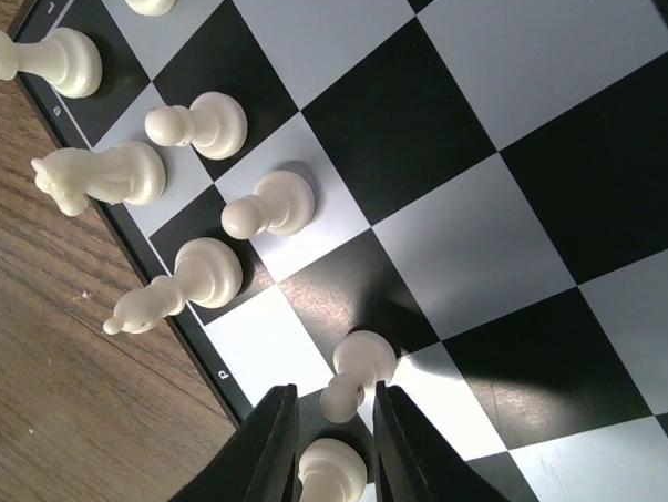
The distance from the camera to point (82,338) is 7.3 in.
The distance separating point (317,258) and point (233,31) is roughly 2.3 in.
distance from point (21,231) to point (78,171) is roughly 4.3 in
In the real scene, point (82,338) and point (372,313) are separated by 5.6 in, point to point.
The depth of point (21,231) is 7.1 in.
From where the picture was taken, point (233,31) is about 4.0 in away.
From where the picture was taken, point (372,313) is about 4.2 in away.
